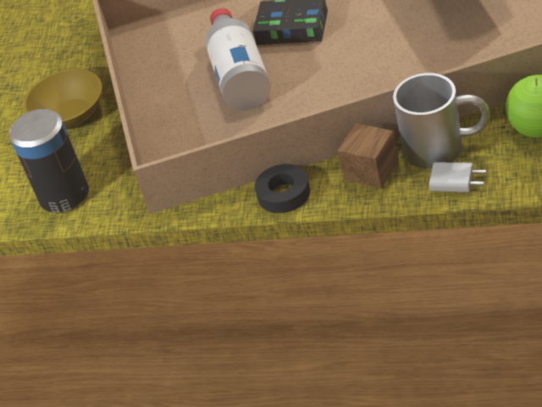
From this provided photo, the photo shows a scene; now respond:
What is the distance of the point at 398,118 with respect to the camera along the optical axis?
1.59 meters

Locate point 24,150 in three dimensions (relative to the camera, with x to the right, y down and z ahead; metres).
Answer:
(-0.295, -0.063, 1.612)

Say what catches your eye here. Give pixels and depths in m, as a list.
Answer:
- can (49,160): 1.624 m
- box (290,21): 1.824 m

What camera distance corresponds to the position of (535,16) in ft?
5.81

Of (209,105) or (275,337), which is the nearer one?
(209,105)

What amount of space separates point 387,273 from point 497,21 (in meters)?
0.90

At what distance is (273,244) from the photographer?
2709 mm

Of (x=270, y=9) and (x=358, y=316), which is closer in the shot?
(x=270, y=9)

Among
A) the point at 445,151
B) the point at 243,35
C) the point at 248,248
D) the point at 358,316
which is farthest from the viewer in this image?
the point at 248,248

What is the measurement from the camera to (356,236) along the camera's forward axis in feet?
8.79

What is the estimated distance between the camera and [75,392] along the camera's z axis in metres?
2.54

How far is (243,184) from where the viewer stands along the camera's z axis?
5.443ft

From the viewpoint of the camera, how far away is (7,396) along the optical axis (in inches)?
101.11

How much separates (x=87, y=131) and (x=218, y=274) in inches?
36.68

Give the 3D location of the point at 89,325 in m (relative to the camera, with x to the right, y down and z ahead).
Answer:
(-0.357, 0.239, 2.655)

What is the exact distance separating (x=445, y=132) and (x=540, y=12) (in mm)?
298

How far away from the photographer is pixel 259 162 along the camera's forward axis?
64.61 inches

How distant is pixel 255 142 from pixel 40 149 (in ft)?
0.84
